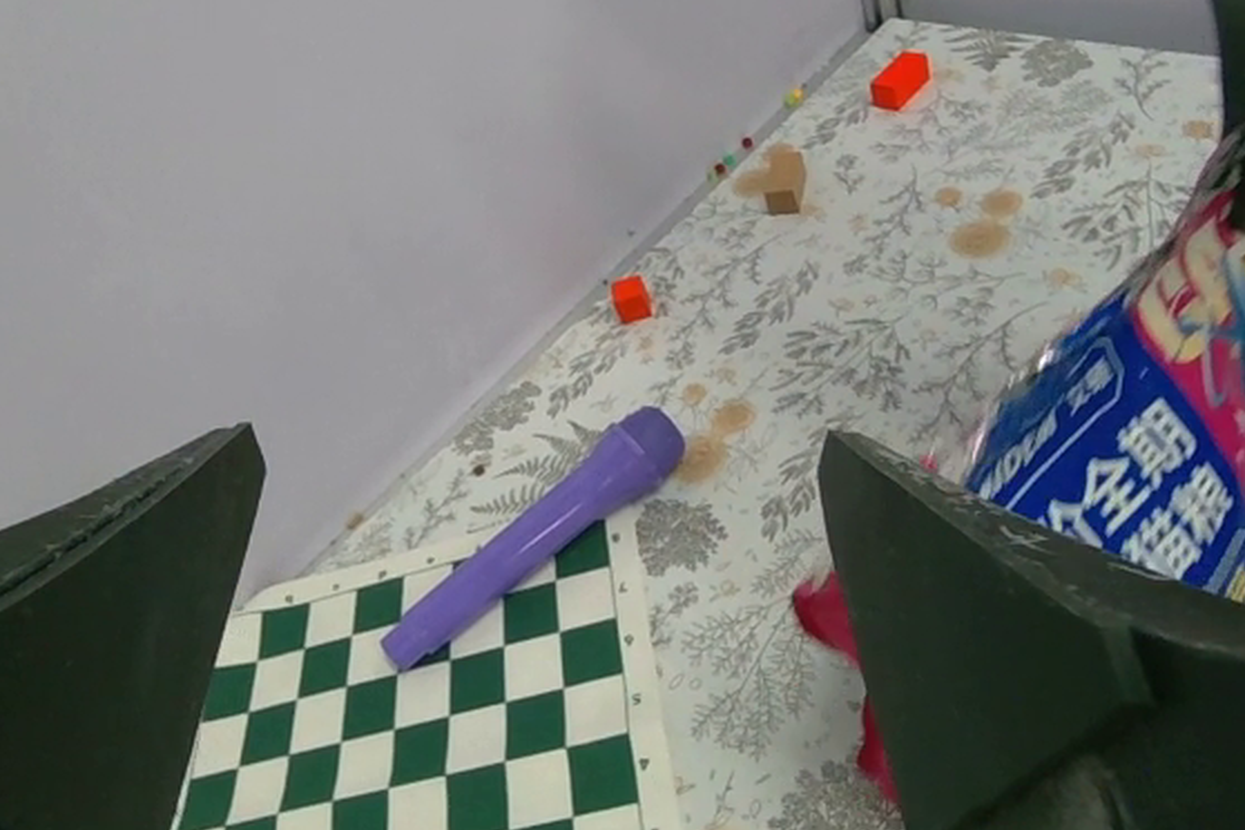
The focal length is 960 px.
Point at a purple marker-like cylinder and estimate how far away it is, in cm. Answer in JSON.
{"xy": [632, 460], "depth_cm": 61.6}
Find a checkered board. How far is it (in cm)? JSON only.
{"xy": [487, 755], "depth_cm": 55.0}
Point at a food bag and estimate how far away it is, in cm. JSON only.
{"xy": [1237, 431], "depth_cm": 29.8}
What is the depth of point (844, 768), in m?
0.476
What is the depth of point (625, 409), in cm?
70.2
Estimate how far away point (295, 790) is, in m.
0.581
